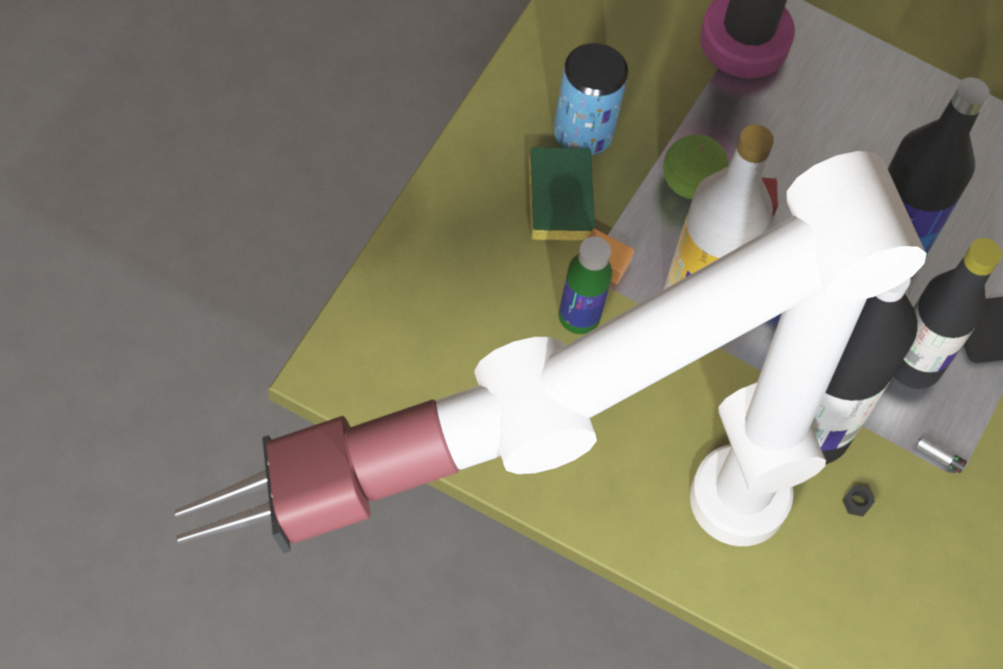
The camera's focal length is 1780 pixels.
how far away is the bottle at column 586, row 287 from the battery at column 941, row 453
Approx. 0.39 metres.
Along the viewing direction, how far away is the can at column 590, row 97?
Approx. 1.81 metres.
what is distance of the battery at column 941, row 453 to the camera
Approx. 1.77 metres.
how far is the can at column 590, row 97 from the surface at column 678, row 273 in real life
Approx. 0.20 metres.
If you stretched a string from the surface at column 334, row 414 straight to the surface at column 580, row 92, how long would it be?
Approx. 0.41 metres.
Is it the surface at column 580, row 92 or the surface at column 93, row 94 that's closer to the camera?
The surface at column 580, row 92.
